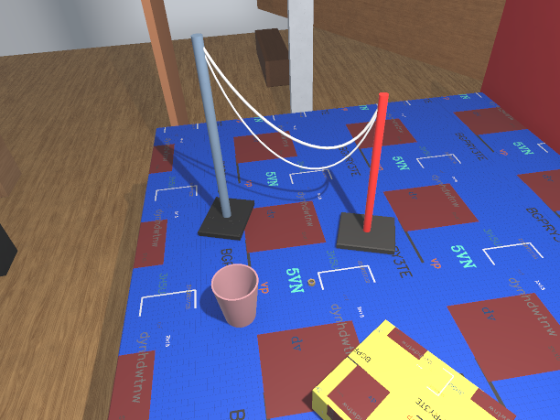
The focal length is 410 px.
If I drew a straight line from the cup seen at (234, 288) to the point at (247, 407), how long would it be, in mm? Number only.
204
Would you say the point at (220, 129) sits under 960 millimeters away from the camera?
No.
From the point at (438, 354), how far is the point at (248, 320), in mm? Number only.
322
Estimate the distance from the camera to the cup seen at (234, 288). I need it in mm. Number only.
748
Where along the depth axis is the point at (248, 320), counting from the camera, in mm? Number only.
723
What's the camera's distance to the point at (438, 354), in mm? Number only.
674
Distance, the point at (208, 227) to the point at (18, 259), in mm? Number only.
1543
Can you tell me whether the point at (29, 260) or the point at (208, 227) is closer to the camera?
point at (208, 227)
